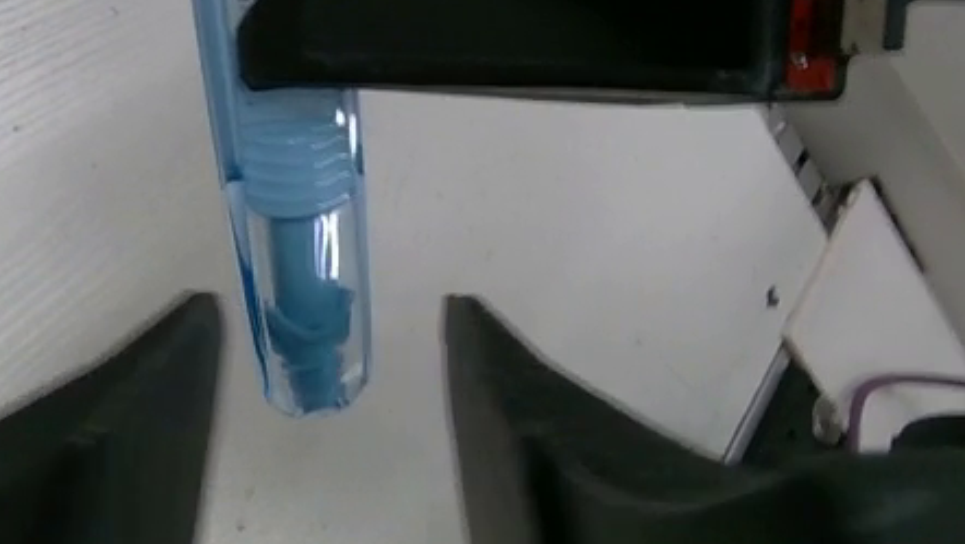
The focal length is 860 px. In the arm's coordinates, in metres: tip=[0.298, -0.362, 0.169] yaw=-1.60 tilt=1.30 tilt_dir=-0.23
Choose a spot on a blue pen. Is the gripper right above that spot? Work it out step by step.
Blue pen: pixel (287, 145)
Going straight down, the gripper lands at: (321, 314)
Offset right in the image ≈ -0.013 m
Offset up in the image ≈ 0.025 m
Image right, in the arm's axes = (cos(yaw), sin(yaw)) = (cos(-1.60), sin(-1.60)) = (-0.029, -1.000)
Image up, in the arm's axes = (-sin(yaw), cos(yaw)) = (1.000, -0.029)
Move = offset right * image right + offset up * image up = -0.013 * (-0.029, -1.000) + 0.025 * (1.000, -0.029) = (0.025, 0.012) m
New position = tip + move = (0.298, -0.362) + (0.025, 0.012) = (0.323, -0.350) m
Distance to move = sqrt(0.025^2 + 0.012^2) = 0.028 m
Lined up (within 0.02 m)? 0.028 >= 0.02, so no
